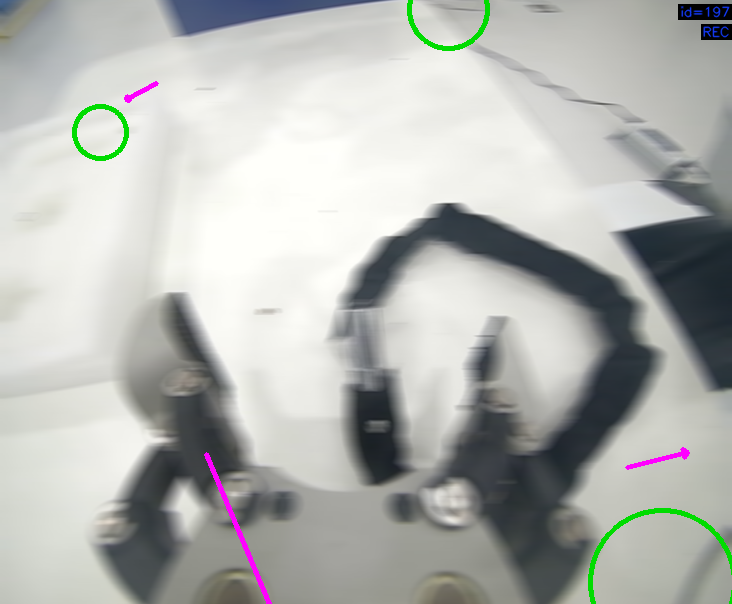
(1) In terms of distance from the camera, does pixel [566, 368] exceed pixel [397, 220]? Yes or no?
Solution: no
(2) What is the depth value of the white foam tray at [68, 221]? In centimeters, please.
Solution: 21.1 centimeters
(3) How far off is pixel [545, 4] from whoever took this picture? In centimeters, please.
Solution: 180.3 centimeters
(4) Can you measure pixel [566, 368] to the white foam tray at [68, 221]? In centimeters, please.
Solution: 39.4 centimeters
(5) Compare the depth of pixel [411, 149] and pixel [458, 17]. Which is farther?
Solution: pixel [458, 17]
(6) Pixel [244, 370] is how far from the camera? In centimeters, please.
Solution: 18.7 centimeters
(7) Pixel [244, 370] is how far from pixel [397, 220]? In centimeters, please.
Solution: 16.9 centimeters
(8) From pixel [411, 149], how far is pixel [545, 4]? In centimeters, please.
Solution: 264.3 centimeters
